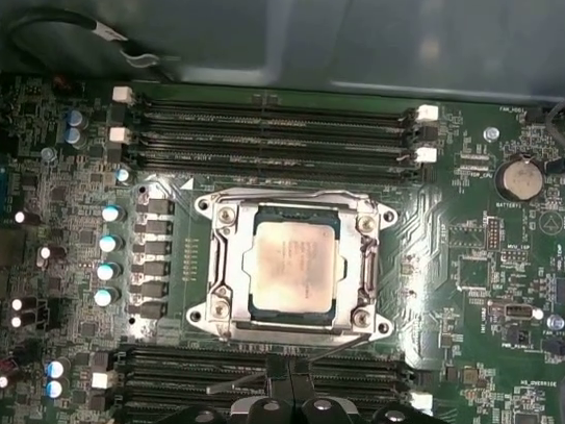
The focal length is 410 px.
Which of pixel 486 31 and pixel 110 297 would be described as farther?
pixel 110 297

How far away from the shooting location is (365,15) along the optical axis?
15.1 centimetres

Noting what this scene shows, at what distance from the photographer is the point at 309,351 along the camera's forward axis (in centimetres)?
20.4

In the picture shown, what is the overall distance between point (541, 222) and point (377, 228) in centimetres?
8.7

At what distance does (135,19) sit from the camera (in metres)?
0.164

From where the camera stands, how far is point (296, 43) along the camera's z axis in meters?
0.174

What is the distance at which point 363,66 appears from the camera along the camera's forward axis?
0.192 metres

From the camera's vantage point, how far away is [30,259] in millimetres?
202

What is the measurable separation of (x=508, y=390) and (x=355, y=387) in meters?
0.078

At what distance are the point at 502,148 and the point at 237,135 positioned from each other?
0.138 meters

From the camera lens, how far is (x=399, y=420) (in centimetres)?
10.6

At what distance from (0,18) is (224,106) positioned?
100mm

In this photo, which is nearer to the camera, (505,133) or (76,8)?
(76,8)

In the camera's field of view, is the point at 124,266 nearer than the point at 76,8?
No

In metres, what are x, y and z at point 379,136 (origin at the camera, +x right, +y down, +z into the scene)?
(0.049, -0.038, 0.214)

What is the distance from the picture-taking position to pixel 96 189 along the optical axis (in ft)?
0.678

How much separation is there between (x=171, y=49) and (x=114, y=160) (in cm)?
5.8

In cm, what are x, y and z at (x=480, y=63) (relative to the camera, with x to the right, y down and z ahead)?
(8.6, -6.4, 18.3)

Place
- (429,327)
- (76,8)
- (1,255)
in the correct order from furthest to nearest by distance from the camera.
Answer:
(429,327) > (1,255) > (76,8)

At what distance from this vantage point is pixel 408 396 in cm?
19.3

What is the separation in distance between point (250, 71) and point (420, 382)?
0.169 m

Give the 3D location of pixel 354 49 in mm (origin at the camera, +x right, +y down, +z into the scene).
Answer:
(30, -69, 177)

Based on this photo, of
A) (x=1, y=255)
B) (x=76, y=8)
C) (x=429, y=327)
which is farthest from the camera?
(x=429, y=327)
